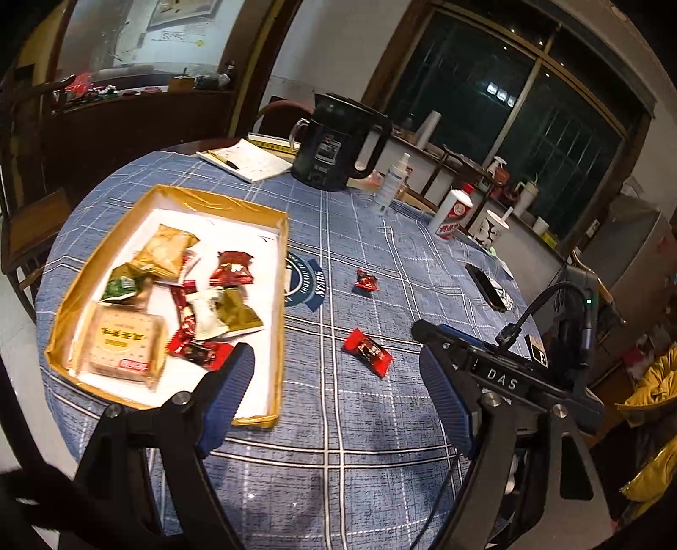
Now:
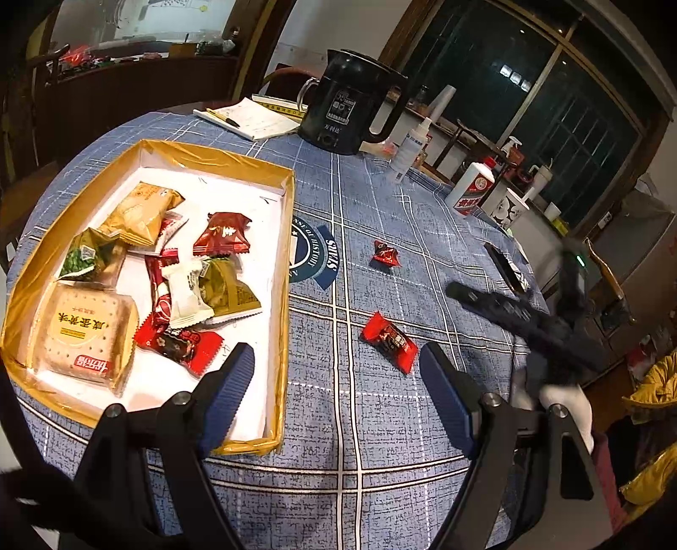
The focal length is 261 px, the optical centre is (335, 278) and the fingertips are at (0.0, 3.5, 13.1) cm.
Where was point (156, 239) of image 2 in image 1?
[179, 273]
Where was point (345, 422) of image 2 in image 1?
[330, 412]
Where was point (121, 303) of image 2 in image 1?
[155, 321]
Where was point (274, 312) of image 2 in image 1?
[274, 328]
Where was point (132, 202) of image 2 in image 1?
[158, 243]
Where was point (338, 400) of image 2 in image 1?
[324, 395]
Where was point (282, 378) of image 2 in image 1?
[279, 376]
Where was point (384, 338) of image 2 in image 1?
[361, 348]
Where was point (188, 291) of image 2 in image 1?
[209, 312]
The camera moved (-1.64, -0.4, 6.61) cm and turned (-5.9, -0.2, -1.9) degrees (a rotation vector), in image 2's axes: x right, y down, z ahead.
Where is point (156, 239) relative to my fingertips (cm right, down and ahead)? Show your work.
Match in image 1: (179, 273)
Lens distortion: too large to triangulate
Depth by eye ≈ 19.3 cm
Right of the camera ≈ -16.2 cm
Down from the camera ≈ -3.5 cm
From the fingertips = (right, down, depth) - fingertips = (-16.2, -3.5, 19.3) - (0.0, 3.5, 13.1) = (-16.2, -7.0, 6.2) cm
Between the fingers? no
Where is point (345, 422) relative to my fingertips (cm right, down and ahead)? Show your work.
Match in image 1: (330, 412)
Lens distortion: large, but it mostly cancels out here
With the camera's turn undone = (330, 412) rotated by (5.9, 0.2, 1.9) degrees = (327, 379)
Disparity in y = 379 - 422 = -43 px
Pixels from centre = 379 - 278 = 101 px
Depth = (focal length * move down - pixels from centre * move ahead) / disparity = (261 * (-0.4) - 101 * 6.61) / (-43) = (-104.4 - 667.61) / (-43) = -772.01 / (-43) = 18.0 cm
Right of the camera ≈ 0.8 cm
Down from the camera ≈ 11.1 cm
From the fingertips = (right, down, depth) - fingertips = (0.8, 11.1, 18.0) - (0.0, 3.5, 13.1) = (0.8, 7.6, 4.9) cm
Between the fingers? no
